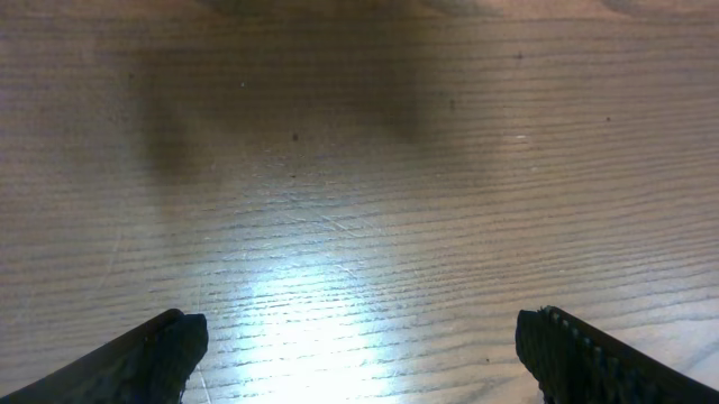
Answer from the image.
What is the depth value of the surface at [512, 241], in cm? Somewhere near 17.9 cm.
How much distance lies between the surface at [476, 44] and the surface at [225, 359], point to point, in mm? Around 174 mm, point to point.
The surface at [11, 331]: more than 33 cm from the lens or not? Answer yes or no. No.
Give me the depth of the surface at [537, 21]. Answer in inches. Maybe 6.3 in.
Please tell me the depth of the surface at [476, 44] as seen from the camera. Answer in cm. I'd say 15.6 cm.
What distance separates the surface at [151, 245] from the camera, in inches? Somewhere near 5.5 in.
